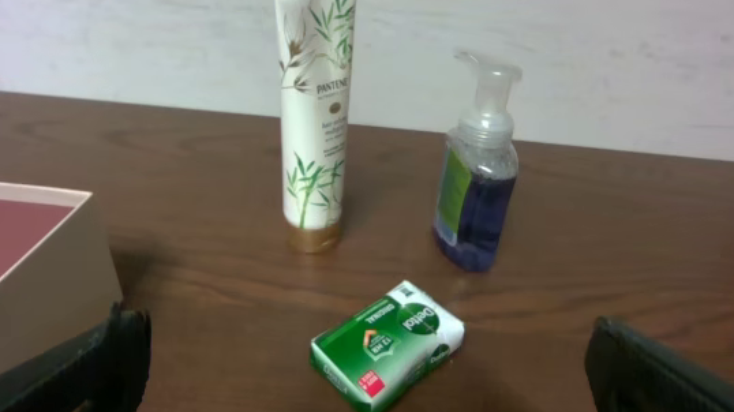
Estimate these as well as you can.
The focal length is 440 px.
1. Compared with the bottle at pixel (478, 176), which side edge of the frame is the tube farther from, left or right?
right
2. To touch the bottle at pixel (478, 176) and then the tube, should the gripper travel to the left or right?
left
